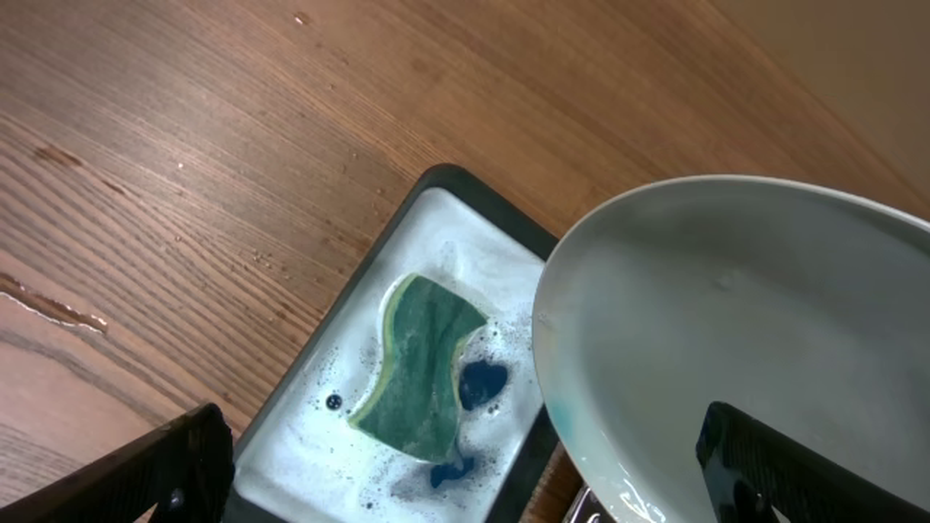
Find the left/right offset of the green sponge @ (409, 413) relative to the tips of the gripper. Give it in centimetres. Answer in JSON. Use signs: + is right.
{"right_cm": -4.0}
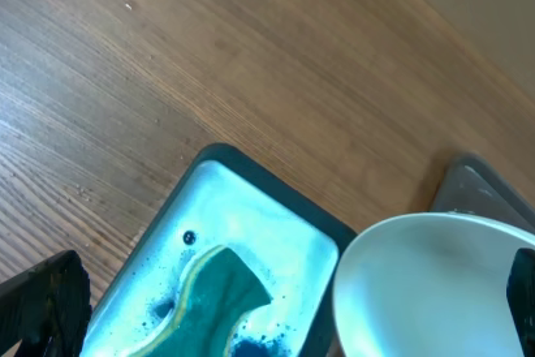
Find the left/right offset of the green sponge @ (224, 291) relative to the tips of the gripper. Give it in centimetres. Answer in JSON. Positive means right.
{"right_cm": -6.5}
